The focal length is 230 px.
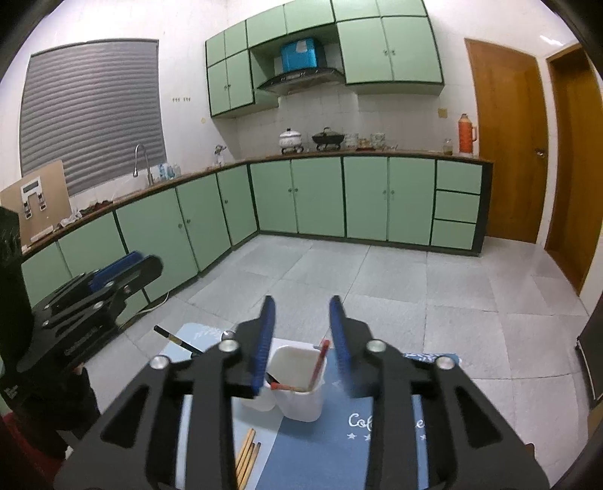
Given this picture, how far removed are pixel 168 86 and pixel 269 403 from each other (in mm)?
2573

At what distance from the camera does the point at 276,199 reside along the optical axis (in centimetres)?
215.6

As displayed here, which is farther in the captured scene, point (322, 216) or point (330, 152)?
point (322, 216)

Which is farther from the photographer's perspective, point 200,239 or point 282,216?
point 282,216

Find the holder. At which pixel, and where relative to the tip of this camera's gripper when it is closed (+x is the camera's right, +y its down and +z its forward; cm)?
(301, 395), offset (-0.2, 13.9, 10.1)

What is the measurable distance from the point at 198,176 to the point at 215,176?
0.181 meters

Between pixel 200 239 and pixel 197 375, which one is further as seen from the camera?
pixel 200 239

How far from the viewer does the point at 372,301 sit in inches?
50.52

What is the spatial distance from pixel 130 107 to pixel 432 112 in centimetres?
271.7

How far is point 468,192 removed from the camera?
135.4 cm

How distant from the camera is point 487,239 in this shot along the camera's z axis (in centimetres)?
174.9

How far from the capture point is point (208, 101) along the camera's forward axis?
2075mm

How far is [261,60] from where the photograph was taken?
5.971 feet

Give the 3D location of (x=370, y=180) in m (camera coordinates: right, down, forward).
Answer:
(0.530, -0.512, 1.687)

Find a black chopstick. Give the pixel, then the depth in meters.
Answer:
[177,341], 0.240 meters

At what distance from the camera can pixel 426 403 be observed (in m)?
0.062

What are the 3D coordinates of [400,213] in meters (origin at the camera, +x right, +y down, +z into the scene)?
(0.775, -0.256, 1.691)

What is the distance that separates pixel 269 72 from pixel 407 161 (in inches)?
68.86

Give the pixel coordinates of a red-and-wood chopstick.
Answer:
[318, 363]

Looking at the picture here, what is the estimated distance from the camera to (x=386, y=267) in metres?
1.591
